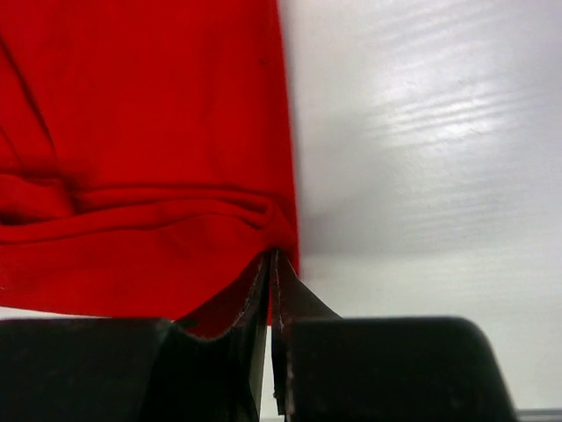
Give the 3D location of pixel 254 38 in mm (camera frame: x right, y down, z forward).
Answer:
(-9, -58, 114)

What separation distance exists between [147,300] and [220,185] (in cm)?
8.1

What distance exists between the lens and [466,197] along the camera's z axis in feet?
0.433

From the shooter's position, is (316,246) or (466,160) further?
(316,246)

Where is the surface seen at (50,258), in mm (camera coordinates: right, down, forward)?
(-113, 22, 167)

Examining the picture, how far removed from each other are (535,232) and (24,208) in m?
0.220

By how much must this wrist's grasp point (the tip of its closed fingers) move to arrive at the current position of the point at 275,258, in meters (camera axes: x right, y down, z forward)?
(0.002, -0.002, -0.016)

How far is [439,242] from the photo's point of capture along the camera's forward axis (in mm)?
143

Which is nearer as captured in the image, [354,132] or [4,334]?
[4,334]

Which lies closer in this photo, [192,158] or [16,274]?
[192,158]

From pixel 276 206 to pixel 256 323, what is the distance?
70 mm

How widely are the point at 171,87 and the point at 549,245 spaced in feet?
0.519

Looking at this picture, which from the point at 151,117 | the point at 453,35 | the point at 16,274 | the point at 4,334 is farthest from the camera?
the point at 16,274

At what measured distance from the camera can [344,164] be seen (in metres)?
0.132

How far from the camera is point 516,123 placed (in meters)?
0.117

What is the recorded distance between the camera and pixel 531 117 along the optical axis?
115 mm

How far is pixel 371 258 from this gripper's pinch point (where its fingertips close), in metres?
0.044

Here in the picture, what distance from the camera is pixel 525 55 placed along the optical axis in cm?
10.7

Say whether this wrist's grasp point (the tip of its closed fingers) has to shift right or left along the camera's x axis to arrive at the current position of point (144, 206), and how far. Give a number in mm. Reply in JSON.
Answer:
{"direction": "left", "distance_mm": 54}

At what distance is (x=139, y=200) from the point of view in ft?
0.488

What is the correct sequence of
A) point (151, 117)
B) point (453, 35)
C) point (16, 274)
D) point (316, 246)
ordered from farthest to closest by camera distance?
point (16, 274) > point (316, 246) > point (151, 117) > point (453, 35)

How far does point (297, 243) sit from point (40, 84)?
4.63 inches

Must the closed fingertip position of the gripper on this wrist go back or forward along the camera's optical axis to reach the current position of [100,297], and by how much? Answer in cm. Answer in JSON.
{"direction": "forward", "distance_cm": 3.1}

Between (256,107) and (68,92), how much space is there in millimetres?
74

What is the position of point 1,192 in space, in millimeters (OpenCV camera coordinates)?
(-128, -9, 156)

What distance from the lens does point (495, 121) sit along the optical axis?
0.385ft

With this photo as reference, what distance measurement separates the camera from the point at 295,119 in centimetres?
12.7
